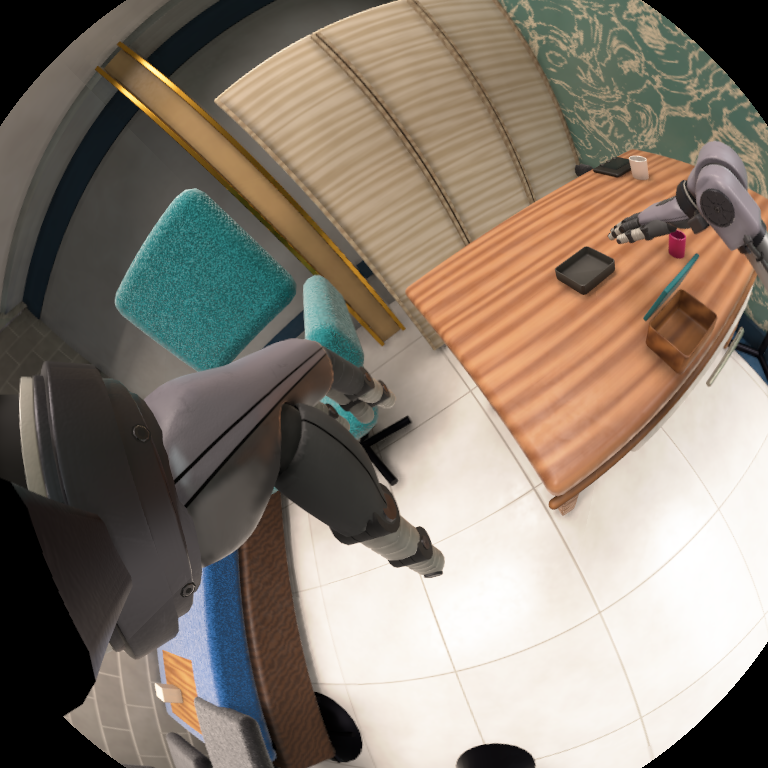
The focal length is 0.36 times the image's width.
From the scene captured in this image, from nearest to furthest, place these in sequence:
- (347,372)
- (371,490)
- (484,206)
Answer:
(371,490) → (347,372) → (484,206)

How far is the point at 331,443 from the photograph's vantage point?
78 mm

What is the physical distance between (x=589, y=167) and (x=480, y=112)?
73.0 centimetres

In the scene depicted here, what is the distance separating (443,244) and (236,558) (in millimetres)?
1936

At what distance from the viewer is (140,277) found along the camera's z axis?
75.9 cm

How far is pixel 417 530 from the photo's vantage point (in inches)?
4.38

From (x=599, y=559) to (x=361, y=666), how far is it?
3.767 feet

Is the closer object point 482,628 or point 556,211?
point 556,211

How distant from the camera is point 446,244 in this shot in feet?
4.03

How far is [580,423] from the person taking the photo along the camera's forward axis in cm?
34.3

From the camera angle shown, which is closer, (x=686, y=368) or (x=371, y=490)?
(x=371, y=490)

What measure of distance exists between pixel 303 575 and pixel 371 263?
1.72 m

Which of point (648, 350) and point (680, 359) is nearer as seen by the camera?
point (680, 359)

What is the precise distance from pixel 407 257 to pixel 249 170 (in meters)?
0.99

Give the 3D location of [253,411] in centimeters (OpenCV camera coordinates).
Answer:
(-3.1, 0.7, 6.1)

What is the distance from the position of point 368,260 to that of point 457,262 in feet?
1.84

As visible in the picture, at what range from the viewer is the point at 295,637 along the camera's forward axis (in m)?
0.99

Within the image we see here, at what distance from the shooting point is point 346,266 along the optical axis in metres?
1.59

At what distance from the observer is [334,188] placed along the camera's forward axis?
0.94 m

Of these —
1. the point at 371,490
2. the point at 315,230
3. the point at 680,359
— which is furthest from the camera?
the point at 315,230

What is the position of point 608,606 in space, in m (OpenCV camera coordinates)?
(0.788, 0.781, 0.519)

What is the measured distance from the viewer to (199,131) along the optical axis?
0.79 metres

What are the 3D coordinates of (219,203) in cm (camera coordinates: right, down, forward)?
(-111.3, -122.1, 137.8)
